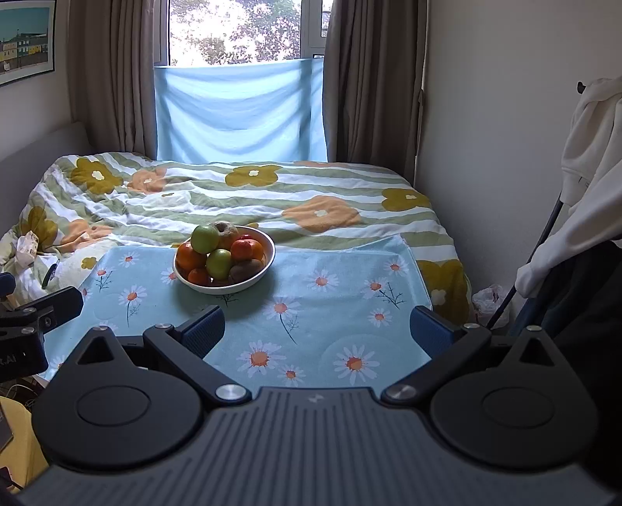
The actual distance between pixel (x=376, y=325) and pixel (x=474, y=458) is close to 418 millimetres.
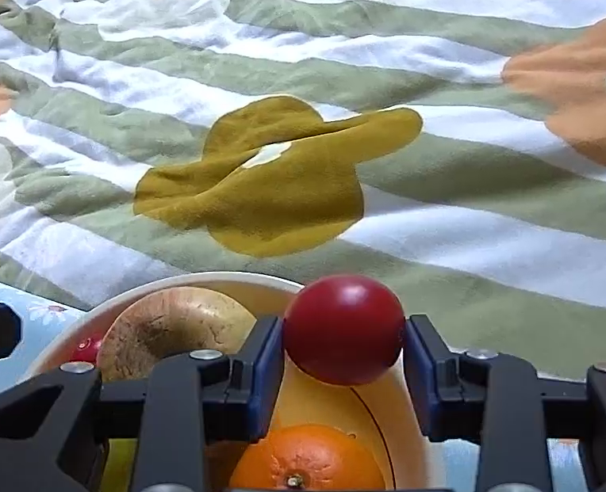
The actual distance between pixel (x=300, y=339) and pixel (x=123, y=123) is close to 654 millimetres.
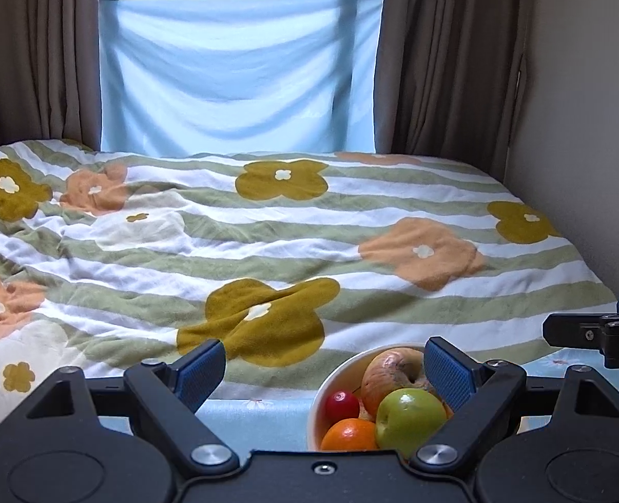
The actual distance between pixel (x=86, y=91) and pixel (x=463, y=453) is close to 1590 millimetres.
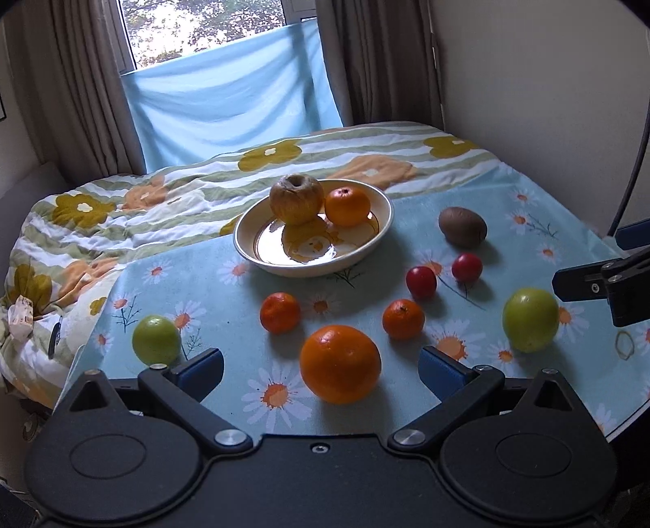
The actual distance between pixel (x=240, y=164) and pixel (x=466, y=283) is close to 1061 millimetres.
